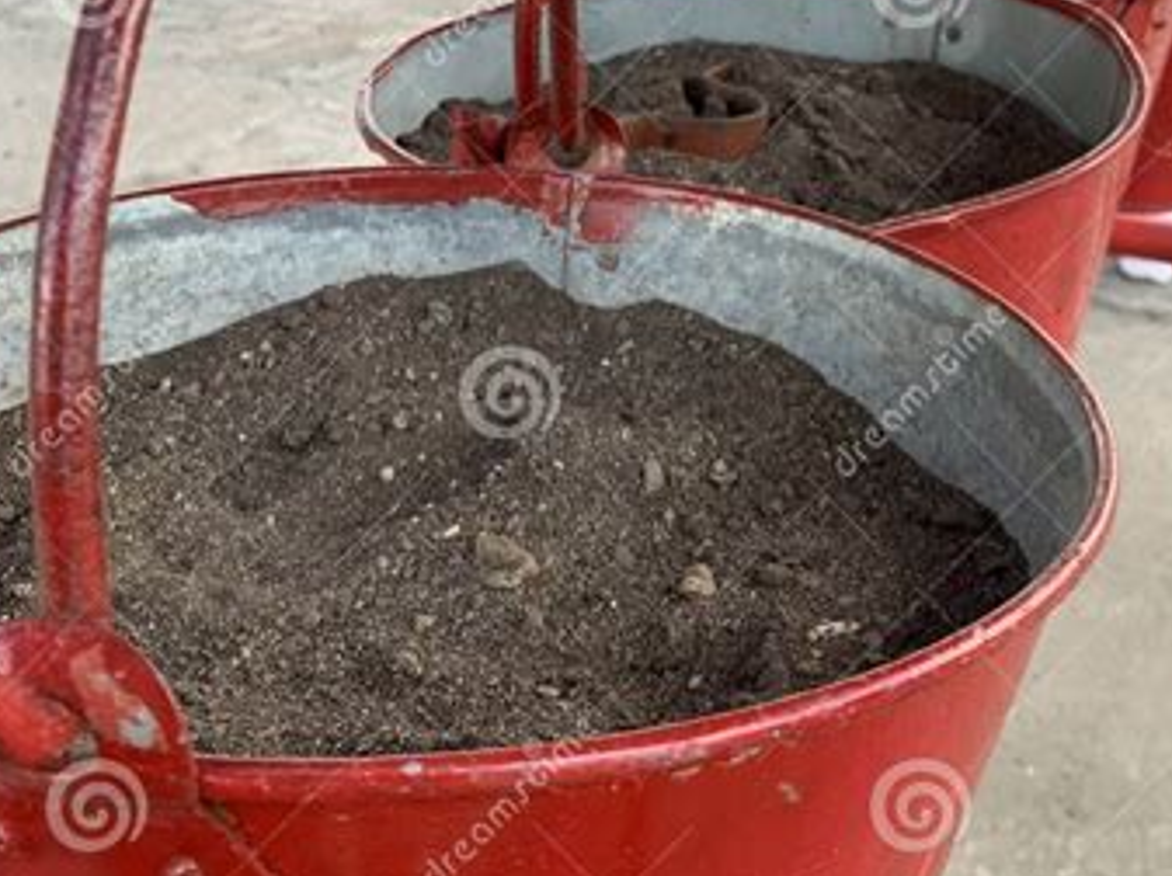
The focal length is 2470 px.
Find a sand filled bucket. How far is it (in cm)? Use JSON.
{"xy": [819, 78], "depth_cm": 102.0}
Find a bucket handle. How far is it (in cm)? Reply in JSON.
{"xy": [123, 46], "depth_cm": 50.5}
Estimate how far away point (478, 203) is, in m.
0.766
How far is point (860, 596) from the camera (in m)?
0.670
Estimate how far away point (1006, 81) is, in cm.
105.9
